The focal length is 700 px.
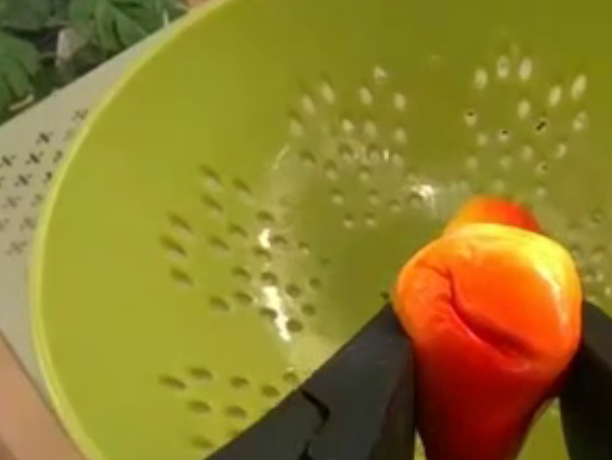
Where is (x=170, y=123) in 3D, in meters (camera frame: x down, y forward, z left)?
(-0.025, 0.166, 0.030)

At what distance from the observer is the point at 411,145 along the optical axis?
188 millimetres

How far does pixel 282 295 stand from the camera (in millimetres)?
178

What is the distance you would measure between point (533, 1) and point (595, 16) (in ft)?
0.052

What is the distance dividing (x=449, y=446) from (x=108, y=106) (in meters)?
0.103

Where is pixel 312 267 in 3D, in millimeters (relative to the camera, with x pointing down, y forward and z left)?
(10, 183, -2)

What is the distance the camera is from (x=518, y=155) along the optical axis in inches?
7.13

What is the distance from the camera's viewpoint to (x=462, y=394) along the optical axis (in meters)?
0.089

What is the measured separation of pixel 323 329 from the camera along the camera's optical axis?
17.7 centimetres

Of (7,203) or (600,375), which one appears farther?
(7,203)

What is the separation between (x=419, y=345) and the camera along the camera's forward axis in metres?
0.091

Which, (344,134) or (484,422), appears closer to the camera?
(484,422)

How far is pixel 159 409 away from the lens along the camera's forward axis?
13.9cm

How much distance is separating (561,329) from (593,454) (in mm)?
16

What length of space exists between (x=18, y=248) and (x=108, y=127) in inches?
4.65

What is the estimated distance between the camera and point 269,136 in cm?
18.2

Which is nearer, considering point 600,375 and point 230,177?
point 600,375
